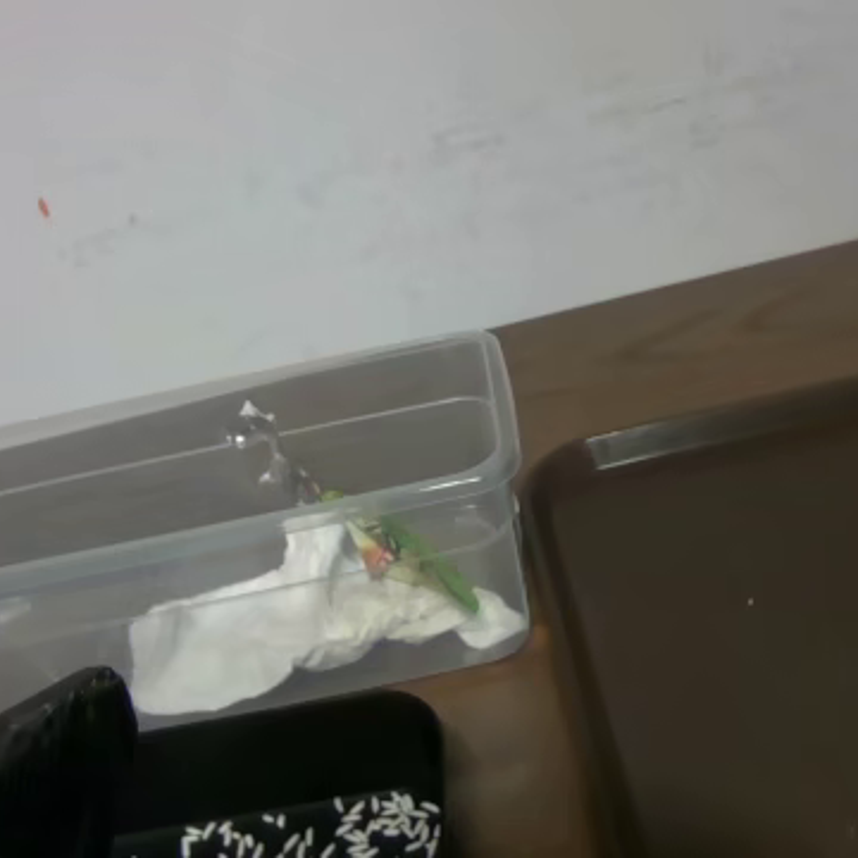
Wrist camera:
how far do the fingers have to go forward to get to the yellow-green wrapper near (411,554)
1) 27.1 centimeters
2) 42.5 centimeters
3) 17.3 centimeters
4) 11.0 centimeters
3) 17.3 centimeters
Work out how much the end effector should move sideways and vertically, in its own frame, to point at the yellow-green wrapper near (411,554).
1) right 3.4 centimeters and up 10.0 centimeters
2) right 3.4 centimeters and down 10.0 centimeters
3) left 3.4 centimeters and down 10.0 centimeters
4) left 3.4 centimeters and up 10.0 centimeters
3) left 3.4 centimeters and down 10.0 centimeters
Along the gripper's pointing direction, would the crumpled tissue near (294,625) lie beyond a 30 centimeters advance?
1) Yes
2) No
2) No
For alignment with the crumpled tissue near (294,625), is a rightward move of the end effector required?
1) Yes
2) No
2) No
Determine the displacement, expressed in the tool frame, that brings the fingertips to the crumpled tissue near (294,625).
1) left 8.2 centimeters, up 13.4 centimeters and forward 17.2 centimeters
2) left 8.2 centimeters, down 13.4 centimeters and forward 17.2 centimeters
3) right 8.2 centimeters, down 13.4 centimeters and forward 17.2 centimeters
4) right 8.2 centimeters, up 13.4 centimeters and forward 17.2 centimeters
2) left 8.2 centimeters, down 13.4 centimeters and forward 17.2 centimeters
